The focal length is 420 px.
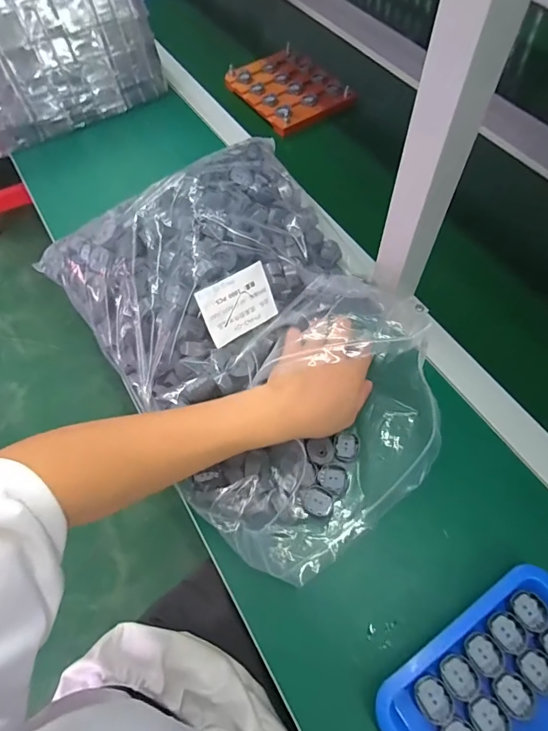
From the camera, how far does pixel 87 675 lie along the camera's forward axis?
0.420 m

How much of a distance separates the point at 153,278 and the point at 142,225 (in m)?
0.061

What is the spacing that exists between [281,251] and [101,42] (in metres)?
0.447

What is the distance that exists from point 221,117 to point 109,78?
18.3 cm

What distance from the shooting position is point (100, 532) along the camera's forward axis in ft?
3.263

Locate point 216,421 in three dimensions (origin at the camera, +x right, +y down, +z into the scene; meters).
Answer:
(-0.048, 0.046, 0.348)

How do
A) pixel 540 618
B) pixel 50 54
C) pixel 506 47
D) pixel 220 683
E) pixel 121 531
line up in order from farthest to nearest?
pixel 121 531 → pixel 50 54 → pixel 220 683 → pixel 540 618 → pixel 506 47

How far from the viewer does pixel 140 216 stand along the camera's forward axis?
43.1 centimetres

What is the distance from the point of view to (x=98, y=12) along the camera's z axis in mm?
587

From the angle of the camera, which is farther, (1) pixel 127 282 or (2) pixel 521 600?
(1) pixel 127 282

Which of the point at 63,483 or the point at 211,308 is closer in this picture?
the point at 63,483

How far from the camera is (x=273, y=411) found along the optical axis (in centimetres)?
35.5

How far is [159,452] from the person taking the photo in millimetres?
333

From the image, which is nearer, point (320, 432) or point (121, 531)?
point (320, 432)

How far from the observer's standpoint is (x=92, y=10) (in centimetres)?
58.4

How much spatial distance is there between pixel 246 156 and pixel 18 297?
1.156 metres

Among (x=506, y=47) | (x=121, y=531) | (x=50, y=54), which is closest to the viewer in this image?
(x=506, y=47)

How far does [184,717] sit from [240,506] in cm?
21.7

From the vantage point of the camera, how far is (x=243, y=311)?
0.424 metres

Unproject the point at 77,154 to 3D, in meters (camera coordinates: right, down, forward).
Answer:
(-0.328, -0.352, 0.700)

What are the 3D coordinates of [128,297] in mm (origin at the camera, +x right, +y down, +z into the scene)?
(-142, -66, 410)

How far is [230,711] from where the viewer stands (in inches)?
15.74

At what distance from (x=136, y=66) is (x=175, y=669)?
2.655ft
